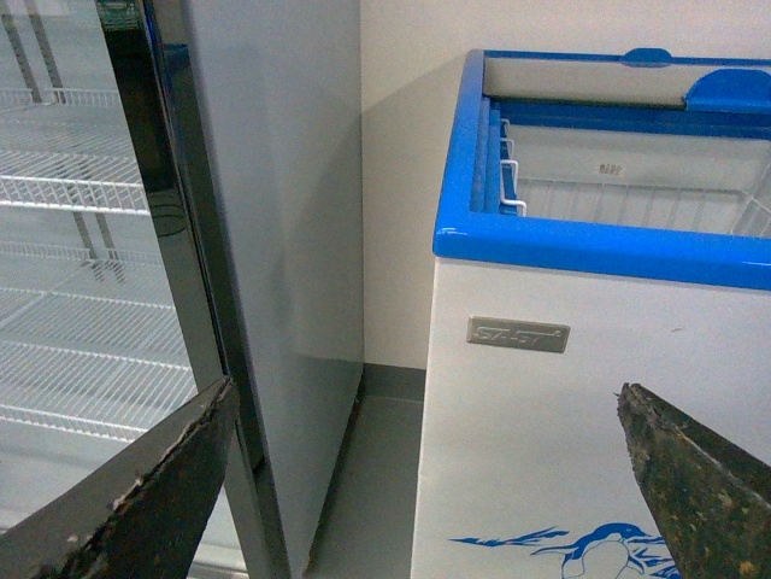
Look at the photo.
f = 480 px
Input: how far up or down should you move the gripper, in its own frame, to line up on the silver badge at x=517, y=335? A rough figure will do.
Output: The gripper's vertical error to the silver badge at x=517, y=335, expressed in its own frame, is 0.12 meters down.
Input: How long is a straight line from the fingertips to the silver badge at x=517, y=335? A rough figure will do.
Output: The fingertips are 0.25 meters from the silver badge at x=517, y=335.
